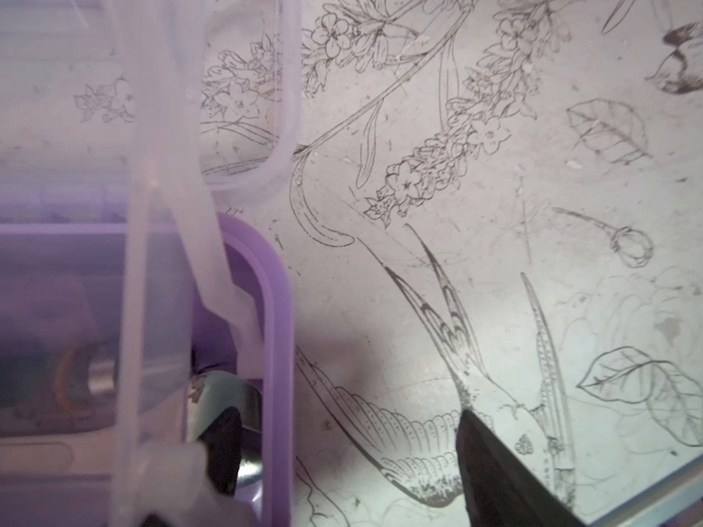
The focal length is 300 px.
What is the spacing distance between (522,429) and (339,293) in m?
0.11

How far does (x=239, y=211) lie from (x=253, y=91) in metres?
0.06

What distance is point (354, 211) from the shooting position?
0.15 meters

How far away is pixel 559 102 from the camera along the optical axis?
0.16 m

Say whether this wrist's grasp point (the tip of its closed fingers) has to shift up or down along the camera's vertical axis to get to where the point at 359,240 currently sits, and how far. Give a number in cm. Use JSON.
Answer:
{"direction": "up", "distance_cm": 6.0}

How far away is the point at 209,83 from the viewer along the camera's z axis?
0.493ft

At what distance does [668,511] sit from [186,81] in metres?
0.31

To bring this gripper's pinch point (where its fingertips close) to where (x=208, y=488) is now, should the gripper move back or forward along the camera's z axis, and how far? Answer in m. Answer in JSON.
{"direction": "back", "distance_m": 0.020}

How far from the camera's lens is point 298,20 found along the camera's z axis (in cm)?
15.5

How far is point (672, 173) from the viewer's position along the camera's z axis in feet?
0.52

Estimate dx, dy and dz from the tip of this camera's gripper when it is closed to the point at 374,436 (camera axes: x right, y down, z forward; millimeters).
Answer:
(10, 27, 44)

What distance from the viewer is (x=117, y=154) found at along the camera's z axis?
145 mm

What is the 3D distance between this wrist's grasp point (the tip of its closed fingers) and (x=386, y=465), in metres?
0.06

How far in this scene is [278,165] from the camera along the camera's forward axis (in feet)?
0.49

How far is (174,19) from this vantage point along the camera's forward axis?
15.2 cm

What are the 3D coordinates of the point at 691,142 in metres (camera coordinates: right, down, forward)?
(0.186, -0.062, 0.160)

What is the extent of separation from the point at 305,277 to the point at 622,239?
0.17 metres

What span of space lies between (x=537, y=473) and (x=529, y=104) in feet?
0.57

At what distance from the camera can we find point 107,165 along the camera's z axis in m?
0.14

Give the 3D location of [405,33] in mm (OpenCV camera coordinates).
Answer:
(29, -116, 157)

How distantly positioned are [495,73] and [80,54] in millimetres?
216

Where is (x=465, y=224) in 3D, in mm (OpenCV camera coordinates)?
(58, -19, 150)
